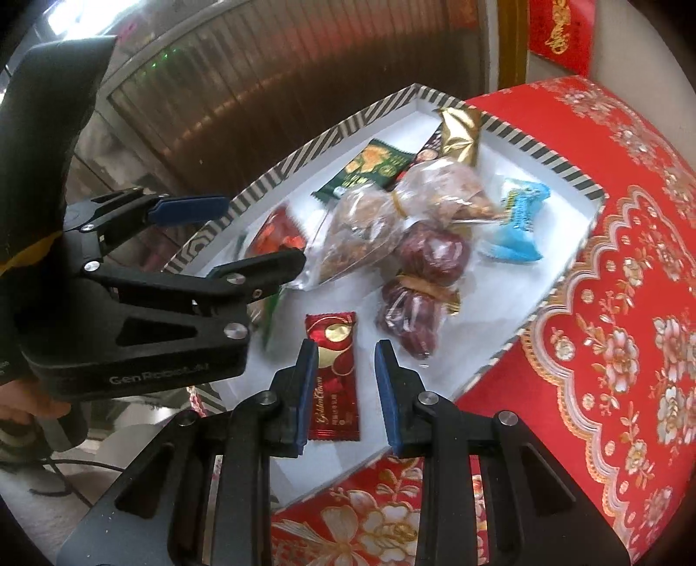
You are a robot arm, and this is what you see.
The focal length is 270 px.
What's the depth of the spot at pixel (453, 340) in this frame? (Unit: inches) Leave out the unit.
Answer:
6.1
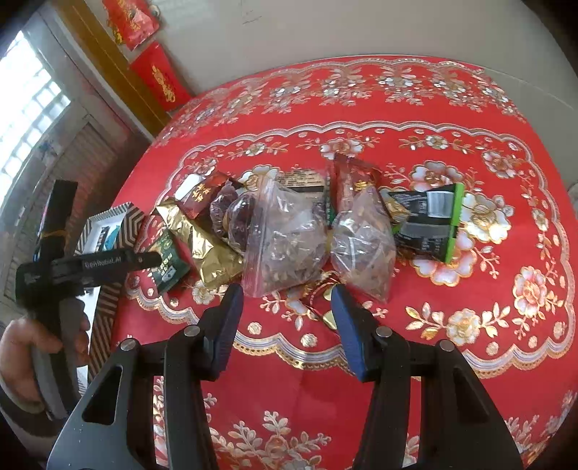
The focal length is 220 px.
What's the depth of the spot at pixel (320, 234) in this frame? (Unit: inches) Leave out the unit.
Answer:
6.2
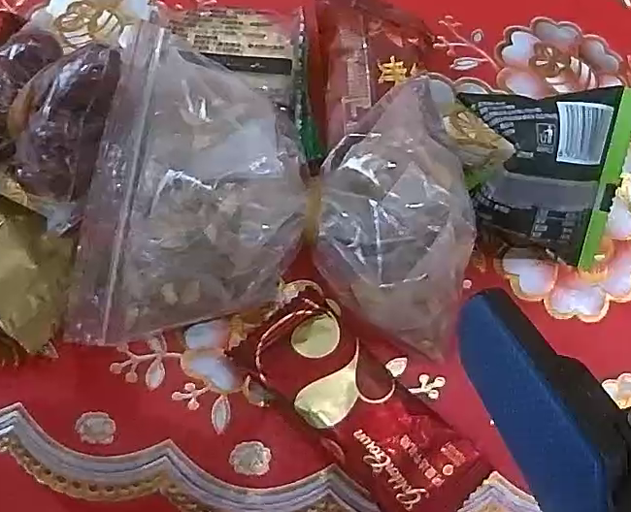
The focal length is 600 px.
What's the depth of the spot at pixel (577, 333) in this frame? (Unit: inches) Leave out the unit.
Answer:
7.5
